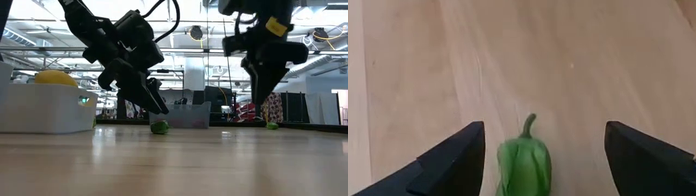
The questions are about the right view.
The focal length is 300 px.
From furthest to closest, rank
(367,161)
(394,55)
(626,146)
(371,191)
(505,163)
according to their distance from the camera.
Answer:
1. (394,55)
2. (367,161)
3. (505,163)
4. (626,146)
5. (371,191)

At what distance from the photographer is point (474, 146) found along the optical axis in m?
0.089

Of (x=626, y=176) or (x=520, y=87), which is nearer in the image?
(x=626, y=176)

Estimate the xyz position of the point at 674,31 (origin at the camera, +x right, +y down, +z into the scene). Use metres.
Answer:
(0.088, -0.039, 0.172)

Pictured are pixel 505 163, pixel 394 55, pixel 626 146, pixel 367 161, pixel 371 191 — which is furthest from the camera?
pixel 394 55

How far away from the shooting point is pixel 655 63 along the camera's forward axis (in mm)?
164

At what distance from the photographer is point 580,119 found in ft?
0.499

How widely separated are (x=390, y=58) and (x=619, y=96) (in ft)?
0.420

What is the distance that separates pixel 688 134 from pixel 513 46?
101 millimetres

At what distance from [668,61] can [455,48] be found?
119 millimetres

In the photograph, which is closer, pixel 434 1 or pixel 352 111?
pixel 352 111

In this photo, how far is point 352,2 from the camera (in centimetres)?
18.5

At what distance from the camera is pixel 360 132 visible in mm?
152

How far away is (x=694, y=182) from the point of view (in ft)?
0.205

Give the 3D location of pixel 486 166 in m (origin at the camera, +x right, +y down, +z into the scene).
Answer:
(-0.017, 0.033, 0.144)

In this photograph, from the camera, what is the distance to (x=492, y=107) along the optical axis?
0.155 metres

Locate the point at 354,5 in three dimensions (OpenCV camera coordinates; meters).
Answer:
(-0.105, -0.058, 0.184)

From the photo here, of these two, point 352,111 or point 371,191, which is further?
point 352,111

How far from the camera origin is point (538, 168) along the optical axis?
4.83 inches

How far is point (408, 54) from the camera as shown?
0.555 ft

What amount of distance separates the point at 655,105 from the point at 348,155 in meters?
0.156

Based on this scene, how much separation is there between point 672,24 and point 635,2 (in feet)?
0.081

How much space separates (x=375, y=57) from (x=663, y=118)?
0.522 ft
